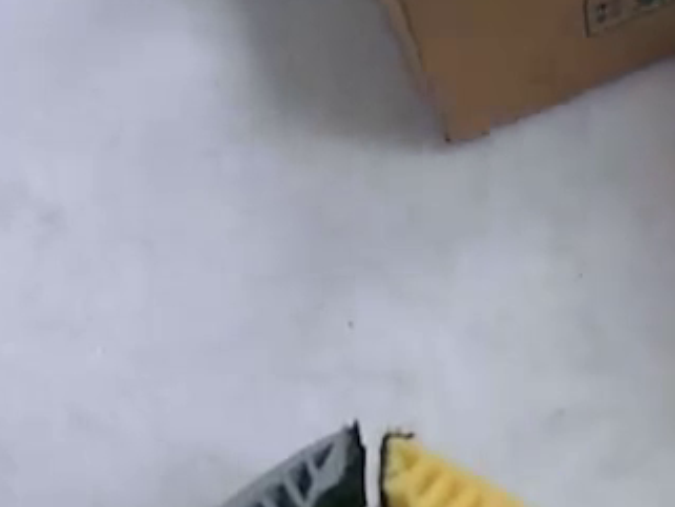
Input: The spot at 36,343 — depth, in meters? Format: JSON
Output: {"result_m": 0.201}
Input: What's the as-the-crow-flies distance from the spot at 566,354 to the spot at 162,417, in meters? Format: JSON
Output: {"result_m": 0.078}
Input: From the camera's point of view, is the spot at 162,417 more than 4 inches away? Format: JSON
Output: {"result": true}
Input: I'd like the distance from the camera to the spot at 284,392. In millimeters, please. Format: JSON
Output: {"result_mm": 179}
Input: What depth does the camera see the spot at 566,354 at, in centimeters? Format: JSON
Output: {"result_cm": 16.6}
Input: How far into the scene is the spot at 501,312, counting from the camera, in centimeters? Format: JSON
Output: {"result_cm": 17.3}
